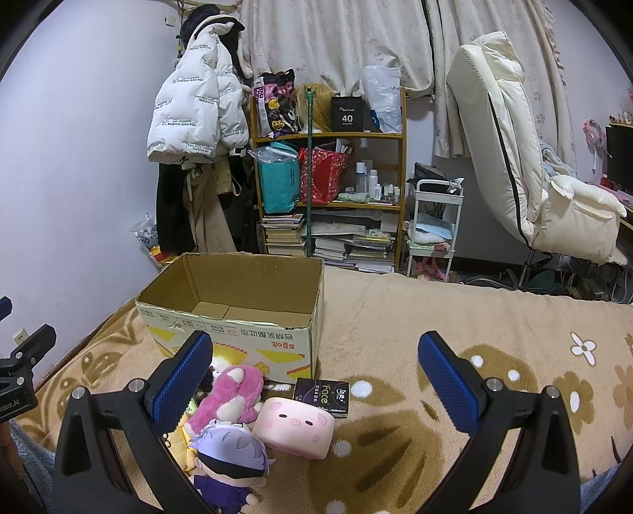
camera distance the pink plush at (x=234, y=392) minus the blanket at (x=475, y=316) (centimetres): -15.0
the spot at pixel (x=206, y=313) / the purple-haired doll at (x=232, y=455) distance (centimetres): 28.7
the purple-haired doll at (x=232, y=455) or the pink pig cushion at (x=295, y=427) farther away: pink pig cushion
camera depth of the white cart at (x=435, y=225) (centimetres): 95.7
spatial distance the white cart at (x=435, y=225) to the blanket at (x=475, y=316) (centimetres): 67.6
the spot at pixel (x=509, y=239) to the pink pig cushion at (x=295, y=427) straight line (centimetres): 151.8
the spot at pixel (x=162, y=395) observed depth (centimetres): 5.9
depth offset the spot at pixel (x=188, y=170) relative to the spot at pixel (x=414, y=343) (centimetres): 61.0
